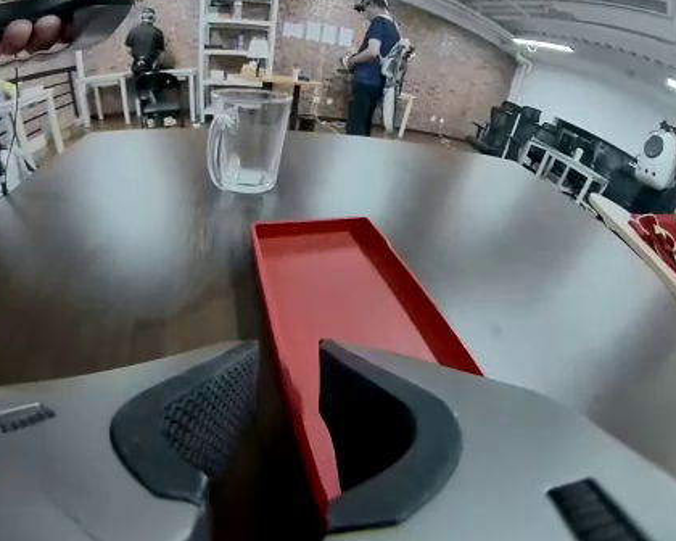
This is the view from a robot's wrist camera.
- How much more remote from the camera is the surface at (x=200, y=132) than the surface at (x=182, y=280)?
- 0.19 m
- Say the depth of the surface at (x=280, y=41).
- 2.84 m
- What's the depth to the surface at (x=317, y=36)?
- 2.95 m
